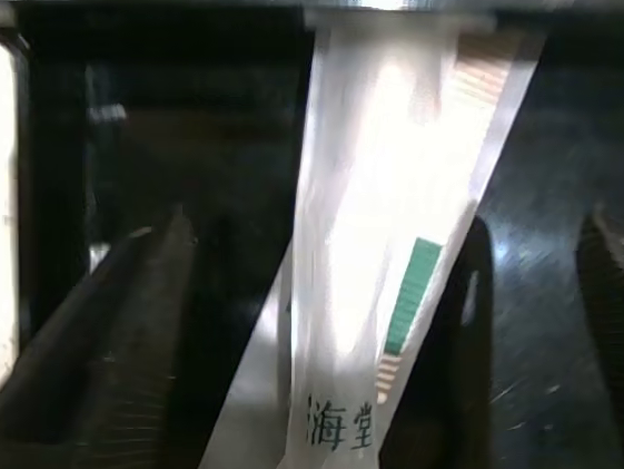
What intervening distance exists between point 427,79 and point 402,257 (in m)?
0.04

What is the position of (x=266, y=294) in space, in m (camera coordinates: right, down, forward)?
(-0.011, 0.015, 0.174)

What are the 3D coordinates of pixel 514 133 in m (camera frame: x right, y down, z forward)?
(0.050, -0.025, 0.177)

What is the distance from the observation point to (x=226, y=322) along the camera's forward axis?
0.569 feet

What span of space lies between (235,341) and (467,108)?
0.258ft

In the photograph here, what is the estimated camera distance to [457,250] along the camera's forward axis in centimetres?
17.4

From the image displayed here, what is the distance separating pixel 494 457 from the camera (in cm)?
17.6

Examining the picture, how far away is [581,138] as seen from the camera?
177 millimetres

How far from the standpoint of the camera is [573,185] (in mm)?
177

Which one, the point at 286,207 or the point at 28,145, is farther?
the point at 286,207

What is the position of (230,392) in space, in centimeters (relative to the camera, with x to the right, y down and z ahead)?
(-1.9, 3.8, 17.1)

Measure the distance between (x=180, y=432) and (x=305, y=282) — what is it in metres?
0.05

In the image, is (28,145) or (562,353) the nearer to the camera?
(28,145)

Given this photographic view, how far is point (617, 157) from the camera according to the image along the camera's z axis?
0.583 feet

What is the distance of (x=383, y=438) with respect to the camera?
0.574 feet

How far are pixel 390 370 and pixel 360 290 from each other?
0.073 ft

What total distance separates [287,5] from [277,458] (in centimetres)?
10.3

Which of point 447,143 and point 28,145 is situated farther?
point 447,143

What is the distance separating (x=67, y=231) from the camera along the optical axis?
0.16m

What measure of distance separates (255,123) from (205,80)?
0.051ft

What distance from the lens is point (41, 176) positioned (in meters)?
0.14
